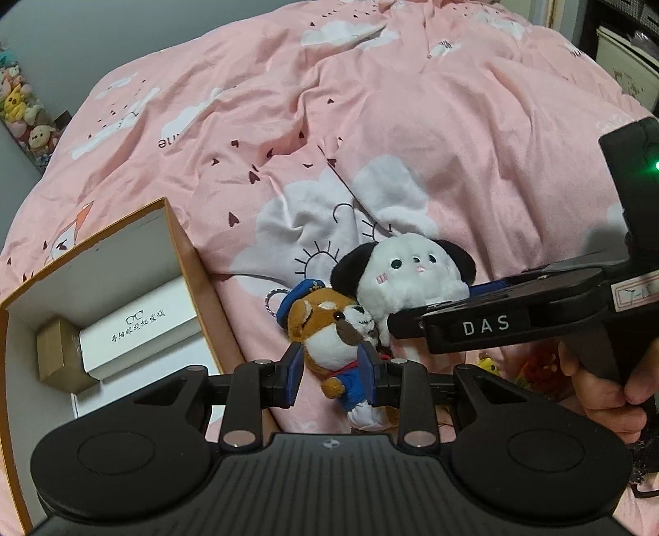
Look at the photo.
Question: how far away is the surface at [134, 94] from the camera in this shot
Roughly is fine.
Answer: 21 inches

Question: how far away is the surface at [304, 386] from the camera in this shot
Roughly is fine.
Answer: 9 inches

Question: how far away is the surface at [337, 47] from the camera in this shot
Roughly is fine.
Answer: 17 inches

Question: how far away is the surface at [525, 379] from the camera in this shot
Roughly is fine.
Answer: 7 inches

Question: how far away is the surface at [414, 148] from the camera in this shot
Roughly is fine.
Answer: 9 inches

Question: how far away is the surface at [470, 346] from the camera in this shot
Roughly is fine.
Answer: 5 inches

Question: Depth reading at the surface at [456, 343]? Roughly is fine.
Answer: 5 inches

Question: Straight-line distance, the surface at [414, 148] to the surface at [456, 343]? Roughly is fine.
Answer: 7 inches

